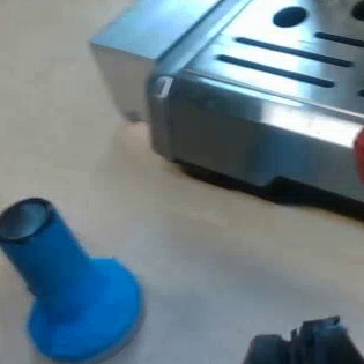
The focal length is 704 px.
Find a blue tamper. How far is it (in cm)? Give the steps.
Pixel: (66, 290)
Edge pixels: (45, 200), (102, 357)
Span in the image = √((102 − 45)² + (357 − 200)²) = 167 px
True span ≈ 7.2 cm
Depth = focal length × true span / span in the image = 704 × 7.2 / 167 = 30.4 cm
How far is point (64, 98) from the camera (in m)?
0.450
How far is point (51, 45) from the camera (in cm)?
49.7
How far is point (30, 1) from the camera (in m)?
0.547
